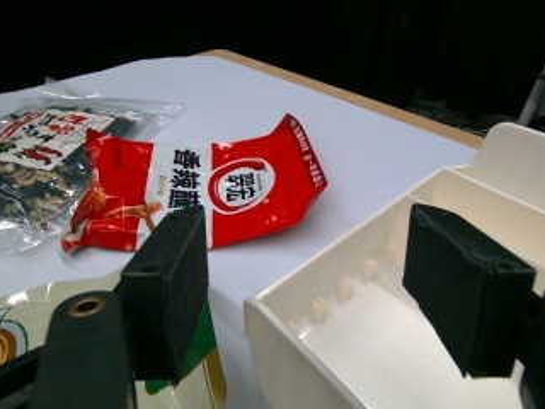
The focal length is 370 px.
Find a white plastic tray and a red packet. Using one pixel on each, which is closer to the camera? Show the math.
White plastic tray: at (349, 351), depth ≈ 21.8 cm
Red packet: at (254, 178), depth ≈ 34.9 cm
Compare the depths: 21.8 < 34.9
Answer: white plastic tray
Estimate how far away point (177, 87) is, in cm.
54.3
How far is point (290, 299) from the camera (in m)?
0.204
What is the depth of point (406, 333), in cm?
22.8
